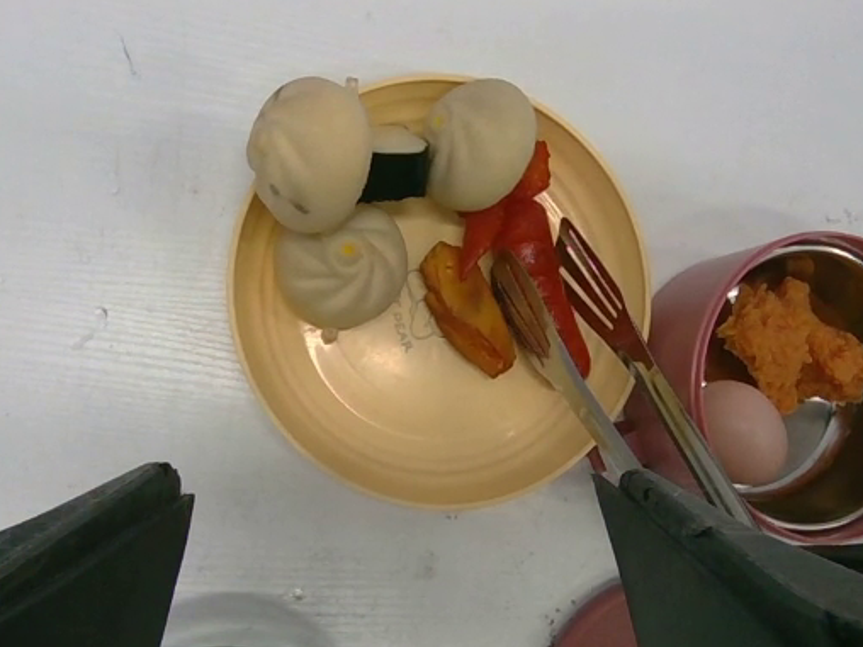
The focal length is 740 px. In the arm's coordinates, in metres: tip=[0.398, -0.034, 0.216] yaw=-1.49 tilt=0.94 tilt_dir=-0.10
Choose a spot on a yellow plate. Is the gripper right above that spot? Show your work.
Yellow plate: at (386, 408)
Spot straight below the gripper: (317, 449)
Offset right in the picture ≈ 0.035 m
Offset up in the picture ≈ 0.019 m
Picture right, in the arm's axes = (cos(yaw), sin(yaw)) = (cos(-1.49), sin(-1.49)) = (0.081, -0.997)
Picture up, in the arm's axes = (-sin(yaw), cos(yaw)) = (0.997, 0.081)
Move = offset right · picture right + offset up · picture up = 0.035 · (0.081, -0.997) + 0.019 · (0.997, 0.081) = (0.022, -0.033) m
Target = tip + move = (0.398, -0.034) + (0.022, -0.033) = (0.420, -0.067) m
Length of the move = √(0.022² + (-0.033)²) = 0.040 m
Lined up (within 0.02 m)? 0.040 ≥ 0.02, so no
